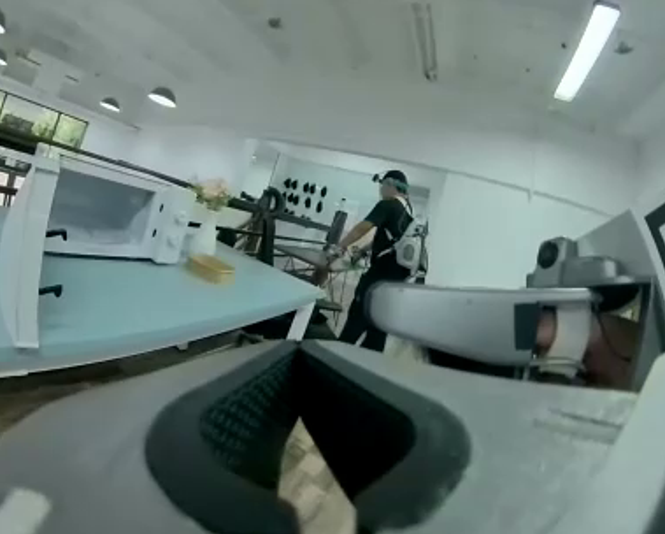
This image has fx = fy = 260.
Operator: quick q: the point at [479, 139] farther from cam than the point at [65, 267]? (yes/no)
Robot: Yes.
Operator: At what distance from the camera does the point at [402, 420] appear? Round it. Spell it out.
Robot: Seven centimetres.
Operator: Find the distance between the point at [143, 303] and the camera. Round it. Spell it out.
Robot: Forty-nine centimetres.
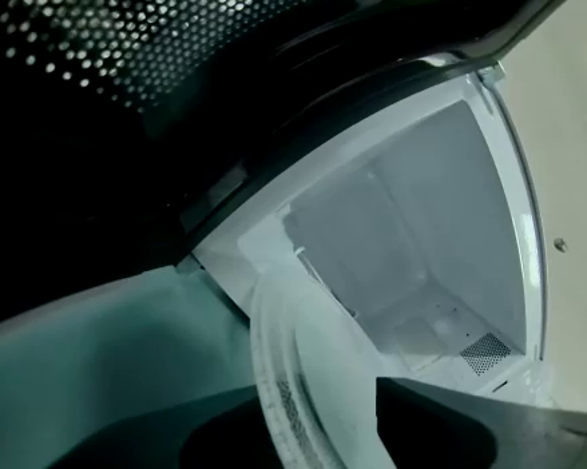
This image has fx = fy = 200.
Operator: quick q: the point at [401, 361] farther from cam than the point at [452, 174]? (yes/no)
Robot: Yes.
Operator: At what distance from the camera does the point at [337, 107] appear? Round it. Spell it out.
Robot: Eight centimetres.
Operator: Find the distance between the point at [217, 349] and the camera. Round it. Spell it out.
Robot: Twelve centimetres.
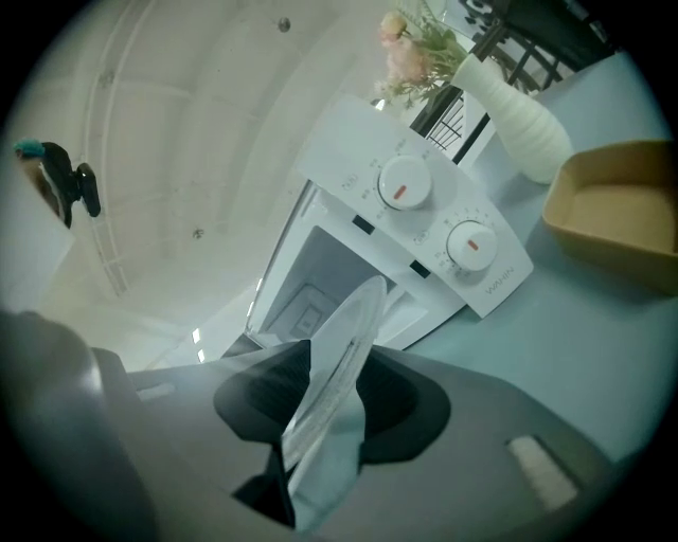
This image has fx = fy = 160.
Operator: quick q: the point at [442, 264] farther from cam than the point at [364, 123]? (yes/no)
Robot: Yes.
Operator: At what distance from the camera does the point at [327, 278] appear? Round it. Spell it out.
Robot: Fifty-one centimetres.
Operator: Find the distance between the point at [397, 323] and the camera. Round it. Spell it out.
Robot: Twenty-two centimetres.
